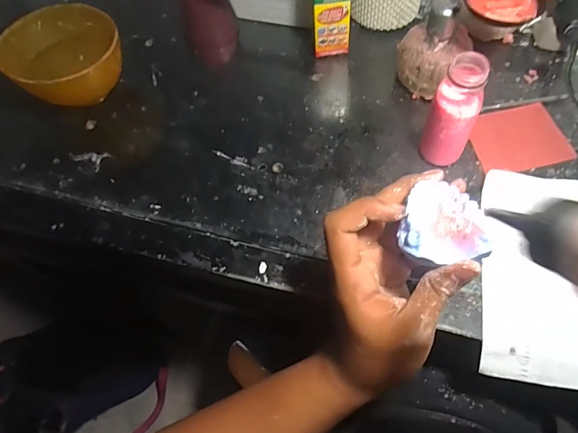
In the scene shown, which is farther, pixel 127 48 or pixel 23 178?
pixel 127 48

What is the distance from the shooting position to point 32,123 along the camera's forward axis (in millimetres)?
465

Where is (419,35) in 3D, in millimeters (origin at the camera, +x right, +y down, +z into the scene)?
(134, -186, 401)

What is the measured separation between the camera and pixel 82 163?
0.420m

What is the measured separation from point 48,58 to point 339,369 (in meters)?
0.433

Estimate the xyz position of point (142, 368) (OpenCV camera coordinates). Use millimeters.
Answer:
(-318, 335, 922)

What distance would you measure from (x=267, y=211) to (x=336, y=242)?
137mm

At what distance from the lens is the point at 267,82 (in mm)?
453

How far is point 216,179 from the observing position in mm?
401

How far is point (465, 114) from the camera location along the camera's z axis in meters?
0.321

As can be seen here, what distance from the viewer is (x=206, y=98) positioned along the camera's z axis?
0.455 meters

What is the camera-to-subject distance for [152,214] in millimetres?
388

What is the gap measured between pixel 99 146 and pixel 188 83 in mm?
116

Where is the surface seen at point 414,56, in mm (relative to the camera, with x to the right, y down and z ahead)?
(127, -161, 394)

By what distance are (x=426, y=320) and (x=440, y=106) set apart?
0.179m

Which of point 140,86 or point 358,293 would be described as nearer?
point 358,293

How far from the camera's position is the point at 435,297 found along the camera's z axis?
0.253 m

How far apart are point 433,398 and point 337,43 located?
1.253 ft

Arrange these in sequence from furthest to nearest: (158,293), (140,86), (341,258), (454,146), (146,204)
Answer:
1. (158,293)
2. (140,86)
3. (146,204)
4. (454,146)
5. (341,258)

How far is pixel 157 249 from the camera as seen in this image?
0.371 meters

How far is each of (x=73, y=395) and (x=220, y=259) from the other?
644 mm

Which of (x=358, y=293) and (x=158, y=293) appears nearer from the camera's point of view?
(x=358, y=293)

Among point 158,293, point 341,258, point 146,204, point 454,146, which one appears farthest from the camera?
point 158,293
